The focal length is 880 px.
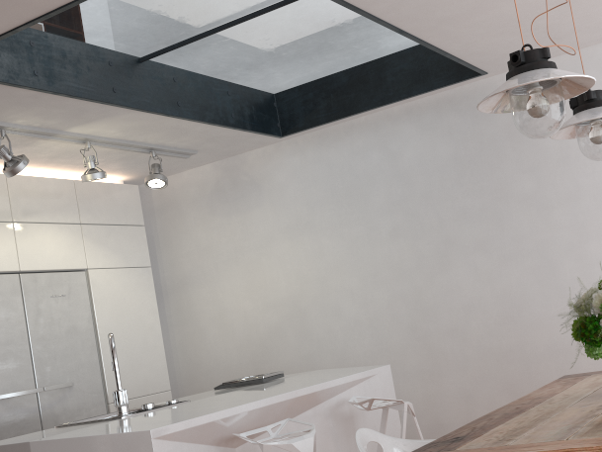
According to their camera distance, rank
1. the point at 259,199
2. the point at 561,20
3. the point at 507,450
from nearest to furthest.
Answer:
the point at 507,450, the point at 561,20, the point at 259,199

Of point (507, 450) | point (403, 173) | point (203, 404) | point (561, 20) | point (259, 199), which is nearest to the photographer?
point (507, 450)

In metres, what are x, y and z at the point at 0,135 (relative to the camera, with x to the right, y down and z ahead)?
(-1.58, -0.48, 4.74)

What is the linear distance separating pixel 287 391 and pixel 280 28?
1978mm

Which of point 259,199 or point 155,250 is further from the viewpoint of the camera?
point 155,250

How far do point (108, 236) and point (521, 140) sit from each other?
2.90 meters

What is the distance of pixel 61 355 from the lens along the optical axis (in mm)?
5635

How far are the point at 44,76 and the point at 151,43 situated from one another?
681 mm

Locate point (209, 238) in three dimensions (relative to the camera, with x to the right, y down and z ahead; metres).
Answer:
(-0.68, 0.10, 6.56)

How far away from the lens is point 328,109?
5.88 metres

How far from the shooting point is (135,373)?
614cm

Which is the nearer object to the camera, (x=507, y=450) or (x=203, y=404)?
(x=507, y=450)

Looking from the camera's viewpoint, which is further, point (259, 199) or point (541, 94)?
point (259, 199)

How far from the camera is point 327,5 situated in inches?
183

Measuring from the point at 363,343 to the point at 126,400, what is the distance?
2.17m

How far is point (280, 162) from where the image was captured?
6.24 metres

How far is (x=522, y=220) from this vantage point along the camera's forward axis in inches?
209

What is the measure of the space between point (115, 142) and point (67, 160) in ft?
1.66

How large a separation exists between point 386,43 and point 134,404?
2954 millimetres

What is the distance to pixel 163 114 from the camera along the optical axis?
5043 mm

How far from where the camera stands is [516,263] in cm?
532

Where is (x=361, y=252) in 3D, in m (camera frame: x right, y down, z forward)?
(0.41, 0.18, 5.89)

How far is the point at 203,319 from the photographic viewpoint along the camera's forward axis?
6.58 meters
